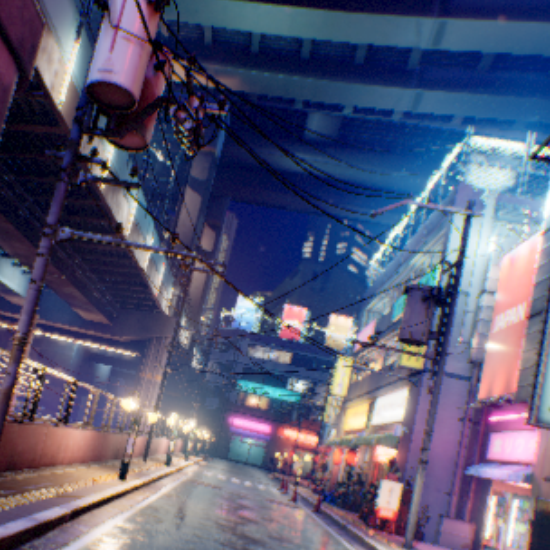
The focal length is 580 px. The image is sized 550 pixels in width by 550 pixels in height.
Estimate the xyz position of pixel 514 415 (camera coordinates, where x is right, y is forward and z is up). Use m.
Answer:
(7.16, 19.23, -4.49)

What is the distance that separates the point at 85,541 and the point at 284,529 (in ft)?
27.9

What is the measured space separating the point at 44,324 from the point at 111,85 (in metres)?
35.0

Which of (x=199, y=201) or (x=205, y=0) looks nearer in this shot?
(x=205, y=0)

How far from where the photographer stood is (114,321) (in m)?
38.8

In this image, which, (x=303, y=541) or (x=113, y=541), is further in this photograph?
(x=303, y=541)

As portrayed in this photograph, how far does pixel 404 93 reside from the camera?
1443 inches

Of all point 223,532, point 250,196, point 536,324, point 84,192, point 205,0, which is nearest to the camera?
point 223,532

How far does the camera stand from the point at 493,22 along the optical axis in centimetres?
3101

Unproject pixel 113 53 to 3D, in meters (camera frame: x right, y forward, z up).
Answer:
(-2.37, 8.49, 3.10)

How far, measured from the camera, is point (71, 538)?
7.24 m

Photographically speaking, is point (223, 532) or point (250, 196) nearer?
point (223, 532)

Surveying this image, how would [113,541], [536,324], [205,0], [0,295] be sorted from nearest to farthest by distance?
[113,541] → [536,324] → [205,0] → [0,295]

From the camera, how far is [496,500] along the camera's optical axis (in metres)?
15.8

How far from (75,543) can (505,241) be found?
755 inches

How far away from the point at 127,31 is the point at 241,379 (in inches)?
2534

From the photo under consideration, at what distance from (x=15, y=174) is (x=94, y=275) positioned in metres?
12.3

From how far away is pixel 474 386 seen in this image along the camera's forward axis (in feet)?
69.2

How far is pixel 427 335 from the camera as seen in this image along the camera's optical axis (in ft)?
56.9

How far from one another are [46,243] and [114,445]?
1338 cm

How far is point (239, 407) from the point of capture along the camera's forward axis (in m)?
69.6

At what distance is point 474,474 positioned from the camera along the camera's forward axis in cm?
1926

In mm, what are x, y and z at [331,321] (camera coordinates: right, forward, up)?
(6534, 75488, -6243)
